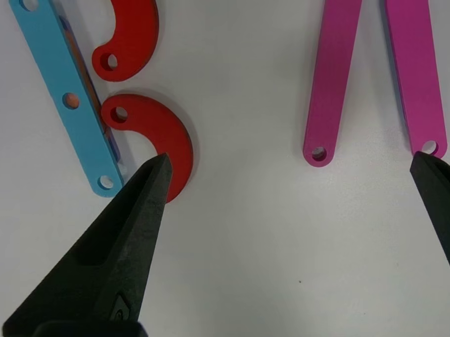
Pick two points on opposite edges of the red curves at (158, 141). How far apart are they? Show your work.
Real size ≈ 6.2 cm
Edge pixels: (121, 93), (188, 180)
Size in pixels = sqrt((188 - 121)^2 + (180 - 93)^2) = 110 px
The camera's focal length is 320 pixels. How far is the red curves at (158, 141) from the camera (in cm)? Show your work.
Depth = focal length * real size / size in pixels = 320 * 6.2 / 110 = 18.0 cm
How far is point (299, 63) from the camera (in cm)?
17.8
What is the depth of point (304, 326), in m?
0.245
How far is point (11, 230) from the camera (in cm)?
22.1
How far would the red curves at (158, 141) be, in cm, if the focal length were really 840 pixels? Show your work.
Depth = focal length * real size / size in pixels = 840 * 6.2 / 110 = 47.3 cm
